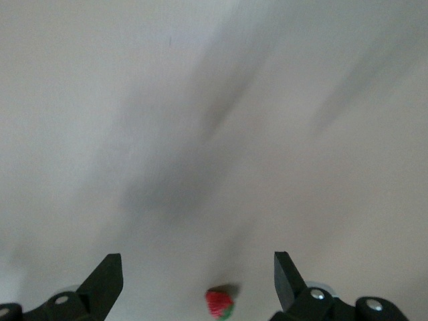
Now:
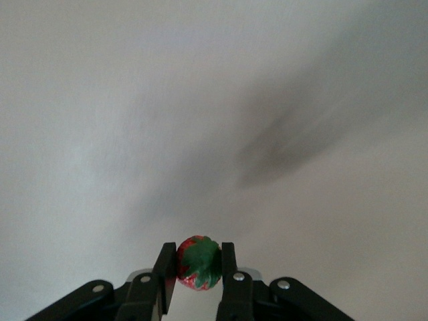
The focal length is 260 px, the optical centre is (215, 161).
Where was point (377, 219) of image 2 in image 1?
[390, 218]
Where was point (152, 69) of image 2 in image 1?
[184, 138]
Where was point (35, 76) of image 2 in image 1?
[87, 160]
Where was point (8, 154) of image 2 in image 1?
[69, 226]
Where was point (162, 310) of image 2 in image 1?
on the gripper
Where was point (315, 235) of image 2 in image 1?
[341, 240]
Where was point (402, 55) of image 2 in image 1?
[382, 91]
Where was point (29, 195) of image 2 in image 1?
[89, 256]
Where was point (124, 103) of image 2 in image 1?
[164, 168]
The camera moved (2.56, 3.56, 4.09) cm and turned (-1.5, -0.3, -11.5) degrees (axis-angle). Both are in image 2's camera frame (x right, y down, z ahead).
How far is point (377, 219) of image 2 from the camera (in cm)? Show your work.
In image 1: (390, 218)
Lens distortion: small
With the camera's turn undone = (390, 218) rotated by (1.5, 0.3, 11.5) degrees = (377, 245)
Parallax in y = 245 - 219 = 26 px
Pixels from centre = 245 - 161 = 84 px
Depth = (focal length × move down - pixels from centre × move ahead) / parallax = (260 × 3.56 - 84 × 4.09) / 26 = (925.6 - 343.56) / 26 = 582.04 / 26 = 22.4 cm
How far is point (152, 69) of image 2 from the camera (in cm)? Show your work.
In image 1: (184, 138)
Lens distortion: small
With the camera's turn undone = (184, 138) rotated by (1.5, 0.3, 11.5) degrees = (191, 126)
Parallax in y = 126 - 69 = 57 px
Pixels from centre = 126 - 161 = -35 px
Depth = (focal length × move down - pixels from centre × move ahead) / parallax = (260 × 3.56 - (-35) × 4.09) / 57 = (925.6 - (-143.15)) / 57 = 1068.75 / 57 = 18.8 cm
